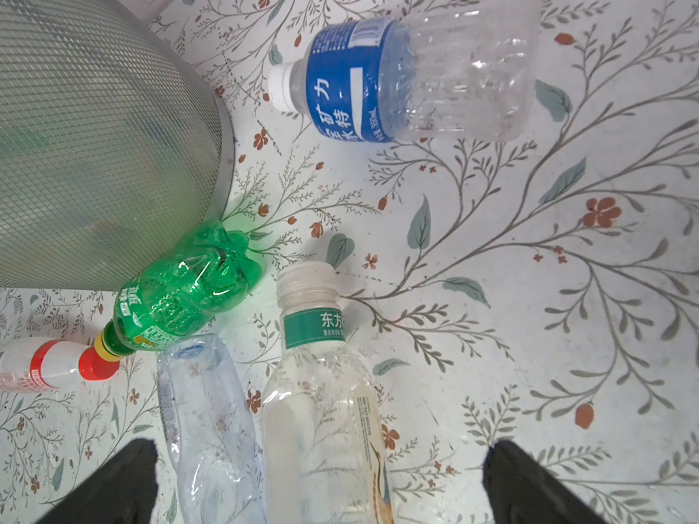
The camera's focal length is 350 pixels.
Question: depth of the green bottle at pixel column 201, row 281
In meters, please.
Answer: Approx. 0.245 meters

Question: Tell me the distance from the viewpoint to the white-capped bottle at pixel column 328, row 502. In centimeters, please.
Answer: Approx. 16.8 centimeters

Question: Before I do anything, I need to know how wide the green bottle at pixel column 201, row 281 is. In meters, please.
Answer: Approx. 0.057 meters

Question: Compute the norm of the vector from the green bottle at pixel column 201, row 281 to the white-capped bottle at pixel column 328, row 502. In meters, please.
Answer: Approx. 0.153 meters

